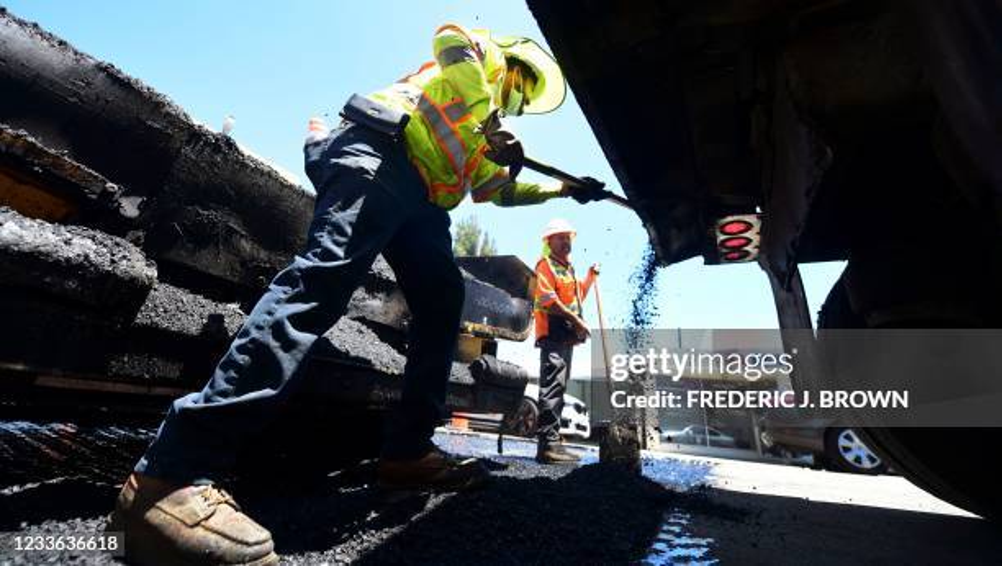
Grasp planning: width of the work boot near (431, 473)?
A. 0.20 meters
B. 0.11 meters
B
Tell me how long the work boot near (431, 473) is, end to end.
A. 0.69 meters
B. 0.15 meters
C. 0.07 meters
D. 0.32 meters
D
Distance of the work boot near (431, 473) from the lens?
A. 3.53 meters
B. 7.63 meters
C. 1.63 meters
C
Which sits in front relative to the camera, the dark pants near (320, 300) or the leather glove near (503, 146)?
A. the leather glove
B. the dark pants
B
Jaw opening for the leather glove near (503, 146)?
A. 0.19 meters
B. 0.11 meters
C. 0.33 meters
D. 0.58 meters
B
